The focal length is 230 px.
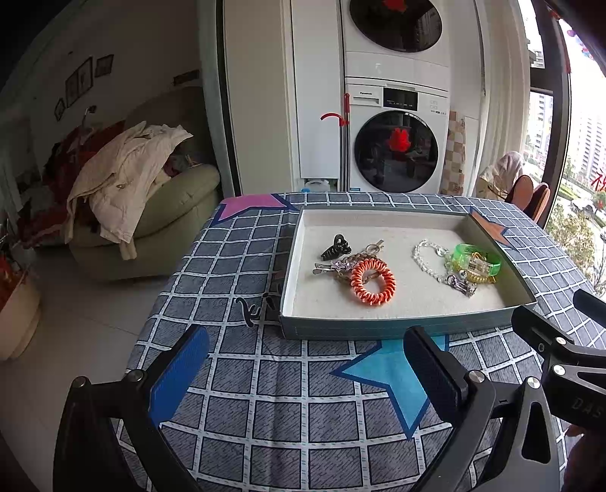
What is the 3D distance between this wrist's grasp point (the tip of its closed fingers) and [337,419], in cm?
9.3

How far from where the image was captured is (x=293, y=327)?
0.643ft

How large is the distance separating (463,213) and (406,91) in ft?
3.338

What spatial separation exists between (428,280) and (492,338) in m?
0.108

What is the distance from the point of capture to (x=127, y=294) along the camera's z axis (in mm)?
999

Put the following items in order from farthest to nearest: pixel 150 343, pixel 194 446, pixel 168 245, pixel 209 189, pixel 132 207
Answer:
pixel 209 189, pixel 168 245, pixel 132 207, pixel 150 343, pixel 194 446

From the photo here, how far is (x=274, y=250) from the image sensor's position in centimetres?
32.4

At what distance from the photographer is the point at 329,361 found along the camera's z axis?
19.0 centimetres

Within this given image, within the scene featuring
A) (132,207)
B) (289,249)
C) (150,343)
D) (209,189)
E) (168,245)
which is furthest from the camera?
(209,189)

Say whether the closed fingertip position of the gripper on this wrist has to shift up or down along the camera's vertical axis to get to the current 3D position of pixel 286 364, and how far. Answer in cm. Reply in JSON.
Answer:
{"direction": "down", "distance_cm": 5.7}

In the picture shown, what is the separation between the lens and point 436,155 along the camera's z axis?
1098mm

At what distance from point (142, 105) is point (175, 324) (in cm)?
170.5

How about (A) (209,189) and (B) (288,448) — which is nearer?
(B) (288,448)

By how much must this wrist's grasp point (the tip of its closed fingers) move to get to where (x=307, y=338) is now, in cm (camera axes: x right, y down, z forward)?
(0.2, 3.8, 7.6)

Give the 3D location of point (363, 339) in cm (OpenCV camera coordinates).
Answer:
(5.3, 7.3, 20.1)

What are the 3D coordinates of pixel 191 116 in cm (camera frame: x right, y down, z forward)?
(-62.5, -78.1, 99.7)

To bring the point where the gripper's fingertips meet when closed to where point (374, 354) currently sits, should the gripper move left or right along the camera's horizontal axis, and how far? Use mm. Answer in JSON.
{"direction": "right", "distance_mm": 62}

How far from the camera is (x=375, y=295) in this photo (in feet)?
0.761

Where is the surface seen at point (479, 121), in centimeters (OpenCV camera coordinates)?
(115.5, -91.4, 102.1)

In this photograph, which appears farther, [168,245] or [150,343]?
[168,245]

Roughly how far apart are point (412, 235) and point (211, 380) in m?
0.327

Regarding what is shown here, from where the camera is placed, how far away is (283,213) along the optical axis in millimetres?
413

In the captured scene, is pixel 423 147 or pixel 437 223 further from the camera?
pixel 423 147

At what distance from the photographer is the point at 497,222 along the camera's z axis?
0.371 meters

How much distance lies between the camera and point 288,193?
1.552ft

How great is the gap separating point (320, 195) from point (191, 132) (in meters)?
0.979

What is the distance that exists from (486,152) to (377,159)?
2.180ft
